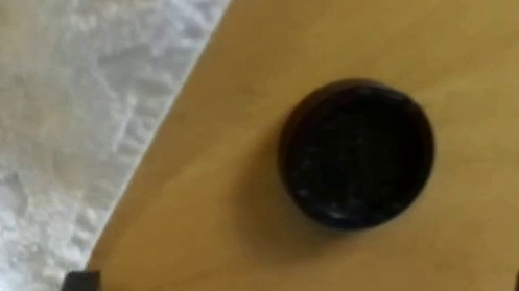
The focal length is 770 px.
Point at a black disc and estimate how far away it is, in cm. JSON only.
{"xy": [355, 143], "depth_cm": 15.4}
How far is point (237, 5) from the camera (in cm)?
14.7
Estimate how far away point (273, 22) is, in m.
0.149
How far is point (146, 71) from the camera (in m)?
0.131
